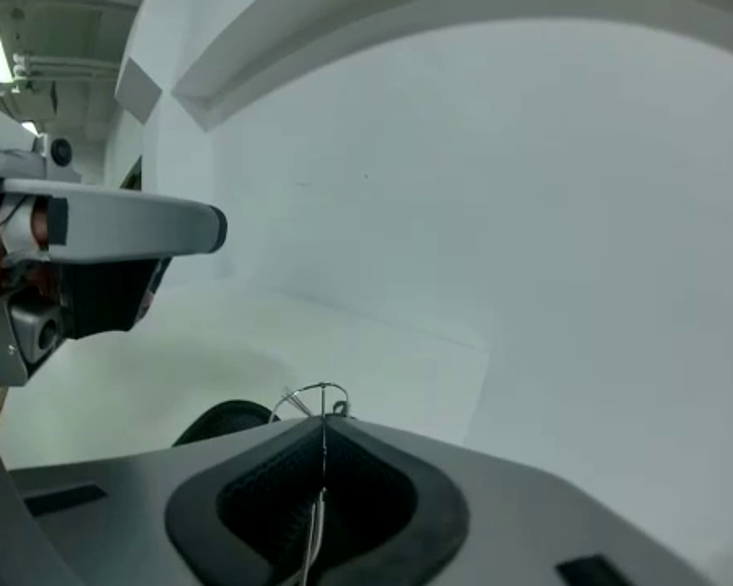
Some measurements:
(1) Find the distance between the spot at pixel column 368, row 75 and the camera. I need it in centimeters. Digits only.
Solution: 40.0
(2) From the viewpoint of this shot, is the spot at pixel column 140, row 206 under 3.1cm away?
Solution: No.
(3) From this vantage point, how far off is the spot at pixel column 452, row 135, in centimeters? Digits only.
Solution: 35.8
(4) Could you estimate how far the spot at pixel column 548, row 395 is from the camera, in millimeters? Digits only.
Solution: 353
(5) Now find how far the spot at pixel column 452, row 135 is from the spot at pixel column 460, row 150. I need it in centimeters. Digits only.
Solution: 2.9
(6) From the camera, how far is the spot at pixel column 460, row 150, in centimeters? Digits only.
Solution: 35.8
